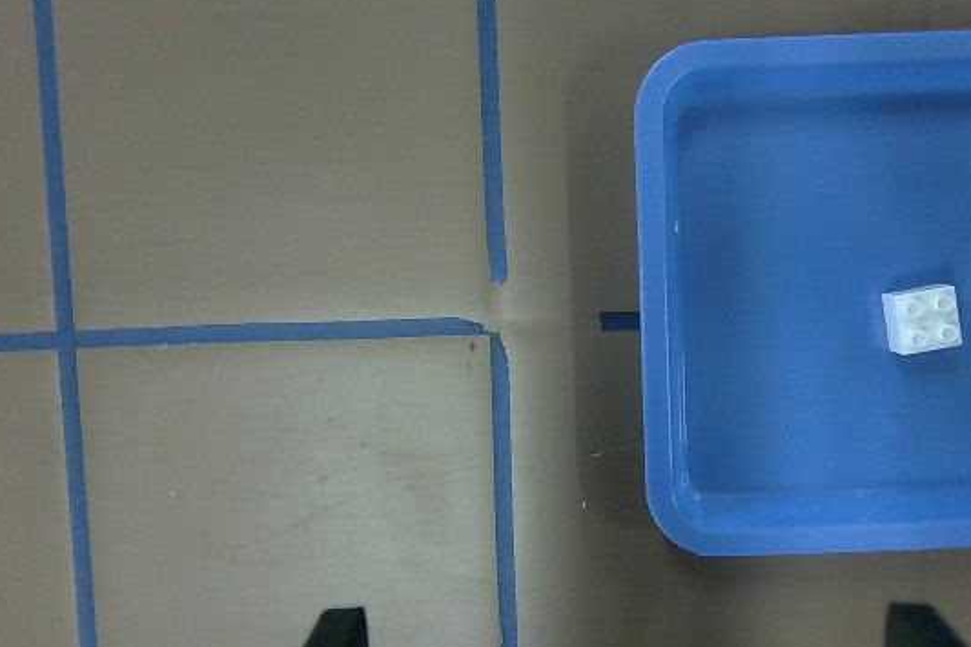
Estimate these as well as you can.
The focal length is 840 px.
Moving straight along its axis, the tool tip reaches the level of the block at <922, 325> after 11.3 in.
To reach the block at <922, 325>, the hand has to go right.
